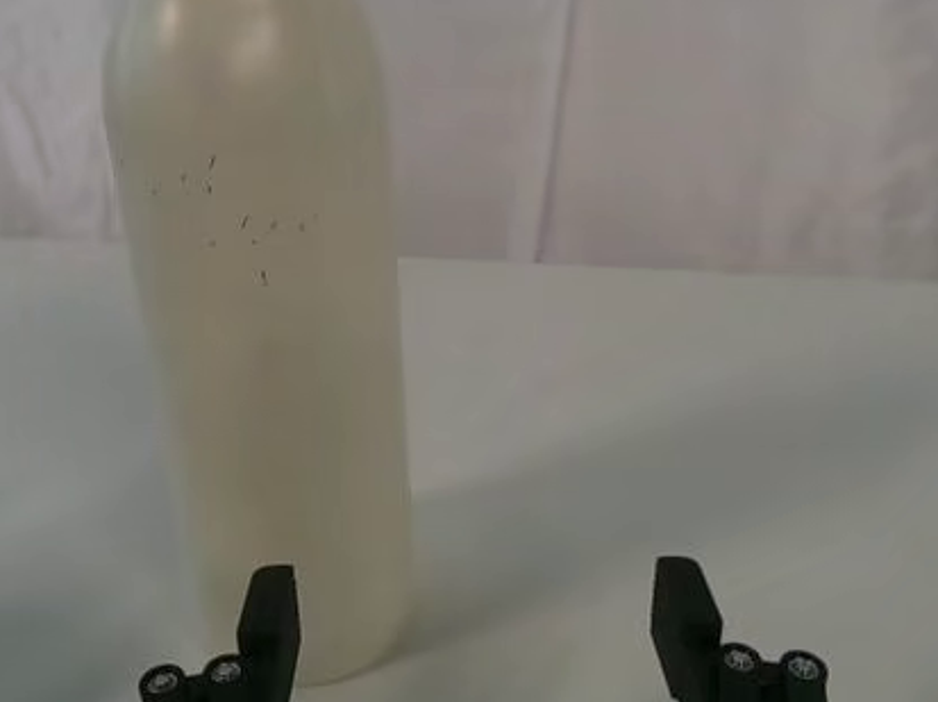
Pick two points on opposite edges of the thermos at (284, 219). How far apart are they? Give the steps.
Actual size ≈ 6.3 cm
Opposite edges: (128, 238), (392, 206)
Apparent size = √((392 − 128)² + (238 − 206)²) = 266 px
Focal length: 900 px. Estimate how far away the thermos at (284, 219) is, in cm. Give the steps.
Depth = focal length × actual size ÷ apparent size = 900 × 6.3 ÷ 266 = 21.3 cm
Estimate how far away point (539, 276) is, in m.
0.525
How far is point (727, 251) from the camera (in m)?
0.556
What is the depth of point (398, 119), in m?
0.573
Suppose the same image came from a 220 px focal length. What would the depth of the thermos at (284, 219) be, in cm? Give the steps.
Depth = focal length × actual size ÷ apparent size = 220 × 6.3 ÷ 266 = 5.2 cm
